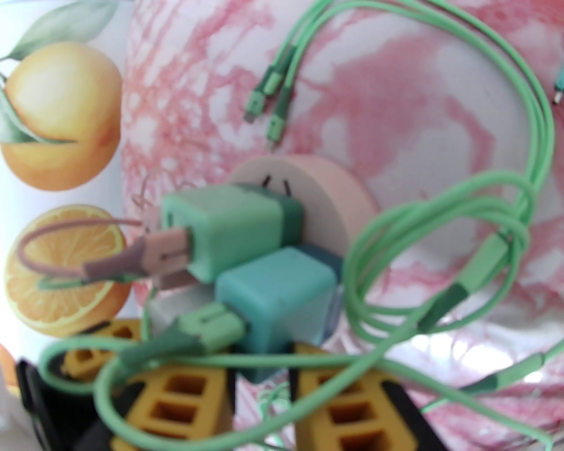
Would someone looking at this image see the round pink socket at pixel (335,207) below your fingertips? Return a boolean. False.
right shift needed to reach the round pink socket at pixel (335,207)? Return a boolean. True
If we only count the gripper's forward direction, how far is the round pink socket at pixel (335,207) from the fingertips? Around 0.040 m forward.
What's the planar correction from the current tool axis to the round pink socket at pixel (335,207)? It's 0.024 m right and 0.037 m up in the gripper's frame.
